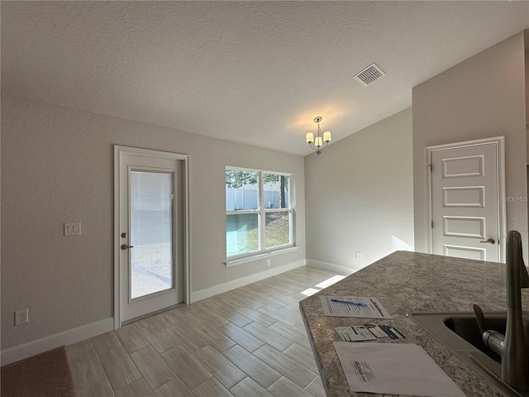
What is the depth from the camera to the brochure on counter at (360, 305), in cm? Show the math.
Edge pixels: (322, 307), (386, 310)
True size across the view ≈ 26.8 cm
Apparent size = √((386 - 322)² + (310 - 307)²) = 64 px
Focal length ≈ 230 px
Distance from the camera = focal length · true size / apparent size = 230 · 26.8 / 64 = 96.3 cm
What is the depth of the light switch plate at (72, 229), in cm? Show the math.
Edge pixels: (63, 229), (81, 229)
True size across the view ≈ 18.1 cm
Apparent size = 81 - 63 = 18 px
Distance from the camera = focal length · true size / apparent size = 230 · 18.1 / 18 = 231.3 cm
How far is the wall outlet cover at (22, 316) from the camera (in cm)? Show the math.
Edge pixels: (21, 309), (21, 324)
True size across the view ≈ 13.5 cm
Apparent size = 324 - 309 = 15 px
Distance from the camera = focal length · true size / apparent size = 230 · 13.5 / 15 = 207.0 cm
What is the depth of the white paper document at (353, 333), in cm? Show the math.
Edge pixels: (335, 328), (376, 338)
True size across the view ≈ 14.2 cm
Apparent size = √((376 - 335)² + (338 - 328)²) = 42 px
Distance from the camera = focal length · true size / apparent size = 230 · 14.2 / 42 = 77.8 cm
